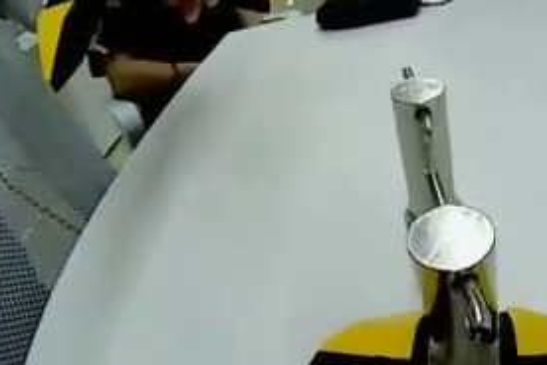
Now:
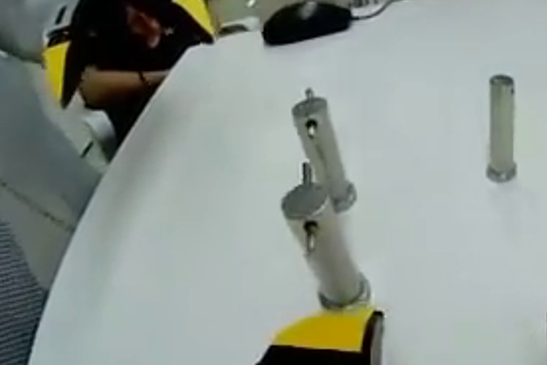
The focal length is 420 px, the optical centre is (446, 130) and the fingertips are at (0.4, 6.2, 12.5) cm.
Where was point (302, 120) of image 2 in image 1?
[406, 107]
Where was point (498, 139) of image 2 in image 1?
out of view
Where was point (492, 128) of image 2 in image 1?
out of view
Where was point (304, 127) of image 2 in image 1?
[410, 118]
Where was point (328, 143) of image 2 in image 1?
[440, 142]
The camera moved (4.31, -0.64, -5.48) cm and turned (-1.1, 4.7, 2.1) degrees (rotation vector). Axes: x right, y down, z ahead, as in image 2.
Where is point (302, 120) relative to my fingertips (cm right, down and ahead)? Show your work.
Same point in image 1: (406, 107)
Lens distortion: too large to triangulate
Estimated depth ≈ 20.0 cm
Right of the camera ≈ -7.2 cm
Down from the camera ≈ -0.5 cm
Offset = (right, down, depth) − fingertips = (-7.2, -0.5, 20.0) − (0.4, 6.2, 12.5) = (-7.6, -6.7, 7.5) cm
Is that point where the fingertips would close? no
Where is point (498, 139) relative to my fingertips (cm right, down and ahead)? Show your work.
Same point in image 1: out of view, so can't triangulate
Estimated depth ≈ 23.2 cm
Right of the camera = (x − centre x) × depth / focal length = (498 − 446) × 23.2 / 420 = 2.9 cm
Down from the camera = (y − centre y) × depth / focal length = (139 − 130) × 23.2 / 420 = 0.5 cm
Offset = (right, down, depth) − fingertips = (2.9, 0.5, 23.2) − (0.4, 6.2, 12.5) = (2.5, -5.7, 10.7) cm
Is that point where the fingertips would close? no
